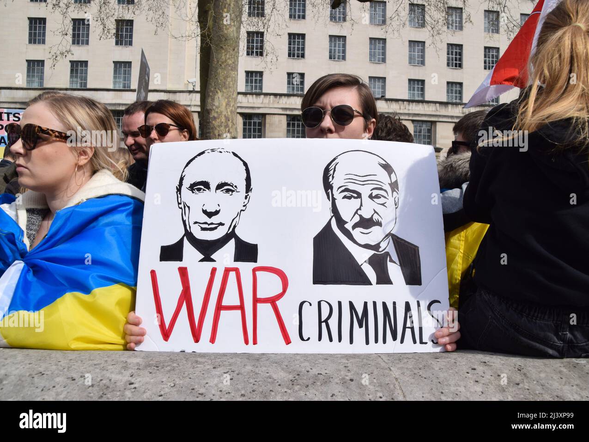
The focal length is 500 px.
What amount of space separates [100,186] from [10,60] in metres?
39.1

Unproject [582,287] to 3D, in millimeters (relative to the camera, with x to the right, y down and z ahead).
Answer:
(1028, 238, 1789)

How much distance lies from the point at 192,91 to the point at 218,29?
26.6m

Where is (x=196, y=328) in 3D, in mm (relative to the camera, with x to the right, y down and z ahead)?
(-408, 449, 2094)

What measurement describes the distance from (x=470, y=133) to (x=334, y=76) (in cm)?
96

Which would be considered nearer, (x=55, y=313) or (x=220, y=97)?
(x=55, y=313)

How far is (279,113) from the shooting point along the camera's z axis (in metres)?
33.4

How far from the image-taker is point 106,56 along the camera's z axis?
3452 cm

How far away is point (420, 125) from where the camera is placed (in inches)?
1381

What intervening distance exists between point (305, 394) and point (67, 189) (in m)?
1.64

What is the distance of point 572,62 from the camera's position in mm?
1855

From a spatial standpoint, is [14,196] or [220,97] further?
[220,97]

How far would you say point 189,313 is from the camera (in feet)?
6.95

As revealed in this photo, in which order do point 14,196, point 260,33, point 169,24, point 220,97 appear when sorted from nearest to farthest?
point 14,196 → point 220,97 → point 169,24 → point 260,33

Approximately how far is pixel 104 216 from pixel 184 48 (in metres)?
33.4

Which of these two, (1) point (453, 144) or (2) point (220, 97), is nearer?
(1) point (453, 144)

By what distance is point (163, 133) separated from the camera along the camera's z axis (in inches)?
145

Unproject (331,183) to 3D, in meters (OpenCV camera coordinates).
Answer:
(0.17, -0.17, 2.24)

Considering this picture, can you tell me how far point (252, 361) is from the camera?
5.98 feet

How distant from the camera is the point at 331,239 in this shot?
2150 millimetres

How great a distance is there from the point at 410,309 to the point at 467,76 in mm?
38589

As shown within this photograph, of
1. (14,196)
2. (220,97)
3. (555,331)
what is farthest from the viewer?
(220,97)

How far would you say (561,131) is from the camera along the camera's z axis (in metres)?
1.75
